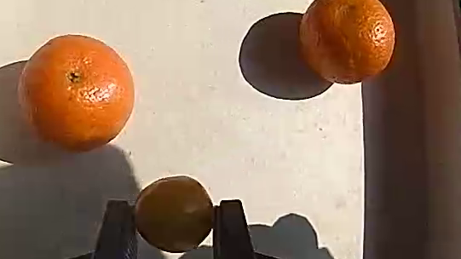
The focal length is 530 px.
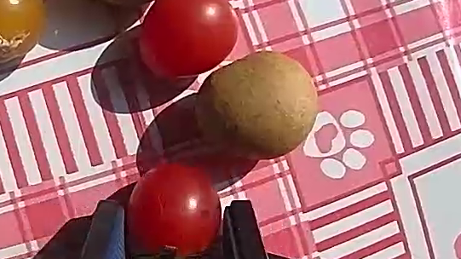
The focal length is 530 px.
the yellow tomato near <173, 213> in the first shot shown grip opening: 1.9 cm.
